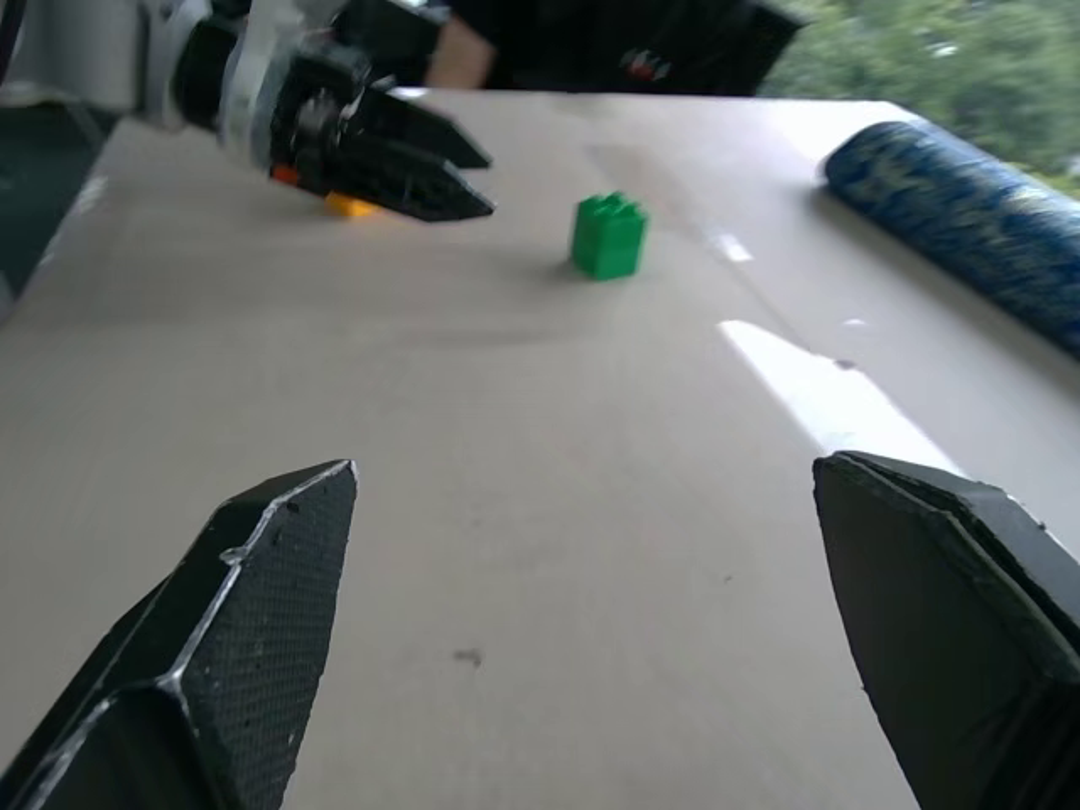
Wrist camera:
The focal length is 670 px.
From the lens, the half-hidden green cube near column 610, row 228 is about 0.353 metres away.
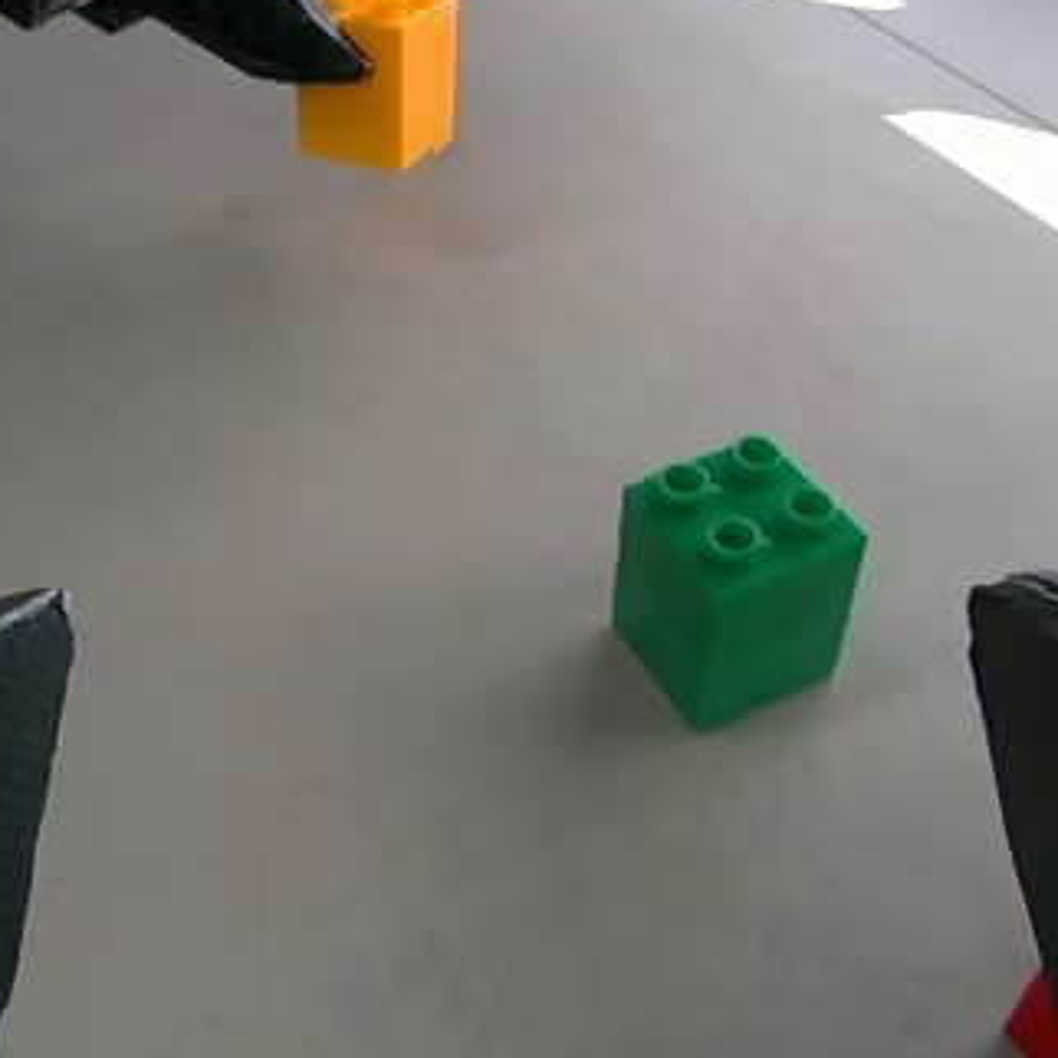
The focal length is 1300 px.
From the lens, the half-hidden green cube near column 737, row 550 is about 0.206 metres away.
